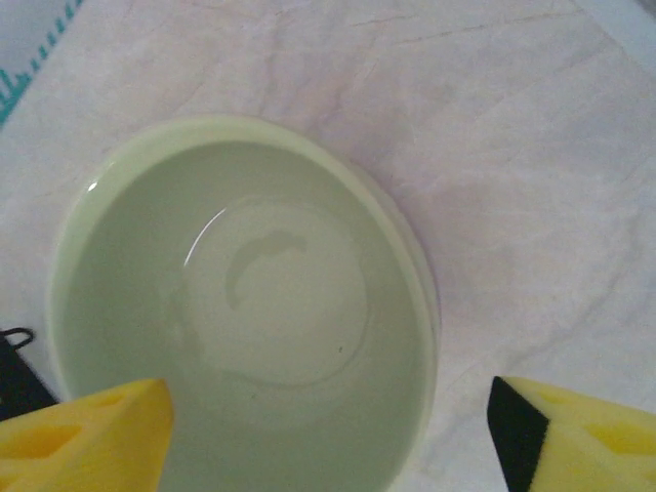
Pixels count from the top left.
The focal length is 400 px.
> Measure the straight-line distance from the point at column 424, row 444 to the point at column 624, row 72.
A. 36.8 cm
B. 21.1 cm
B
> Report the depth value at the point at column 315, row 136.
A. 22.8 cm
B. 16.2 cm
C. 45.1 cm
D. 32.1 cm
A
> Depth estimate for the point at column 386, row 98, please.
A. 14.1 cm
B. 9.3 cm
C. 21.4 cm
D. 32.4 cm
C
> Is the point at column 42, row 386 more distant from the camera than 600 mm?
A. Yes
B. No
B
